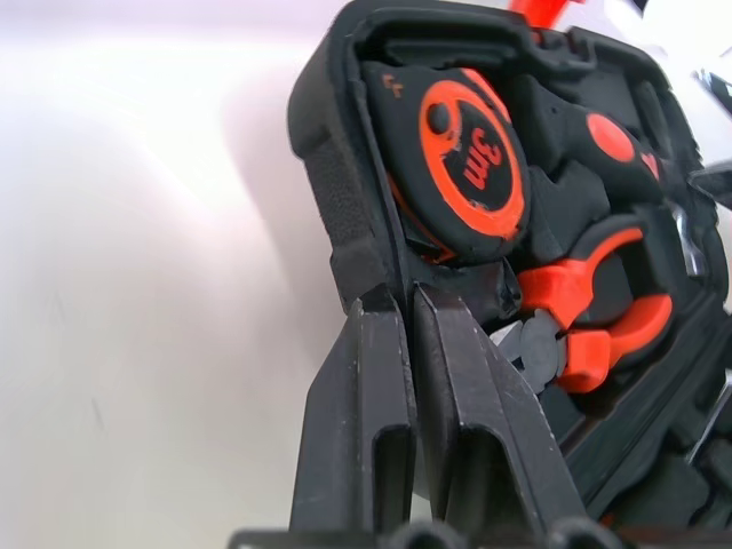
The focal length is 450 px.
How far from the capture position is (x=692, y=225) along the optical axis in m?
0.202

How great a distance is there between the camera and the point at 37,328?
0.113 m

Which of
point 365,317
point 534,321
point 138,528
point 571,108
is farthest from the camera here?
point 571,108

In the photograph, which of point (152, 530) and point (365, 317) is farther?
point (152, 530)

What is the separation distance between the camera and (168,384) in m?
0.121

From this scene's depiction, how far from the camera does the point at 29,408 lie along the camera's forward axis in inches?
4.13

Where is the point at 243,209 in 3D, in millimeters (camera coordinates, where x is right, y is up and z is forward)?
(-43, 23, 158)

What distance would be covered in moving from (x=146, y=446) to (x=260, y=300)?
5.2 cm

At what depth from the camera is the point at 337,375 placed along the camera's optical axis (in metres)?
0.070

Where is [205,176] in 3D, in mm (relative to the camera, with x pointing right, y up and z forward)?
(-56, 35, 158)

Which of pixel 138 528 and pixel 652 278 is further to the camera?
pixel 652 278

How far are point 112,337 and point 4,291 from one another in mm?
28

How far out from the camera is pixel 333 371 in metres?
0.071

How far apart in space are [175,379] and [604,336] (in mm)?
132

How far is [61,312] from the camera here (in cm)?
11.8

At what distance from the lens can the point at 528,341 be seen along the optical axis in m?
0.126

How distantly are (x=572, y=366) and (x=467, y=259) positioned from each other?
53mm
